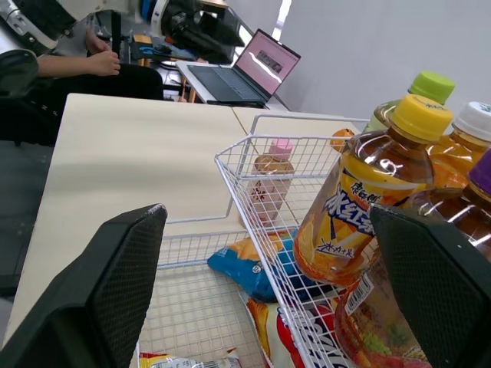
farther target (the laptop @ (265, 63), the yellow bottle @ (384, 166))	the laptop
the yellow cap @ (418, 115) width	3cm
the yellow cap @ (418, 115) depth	17cm
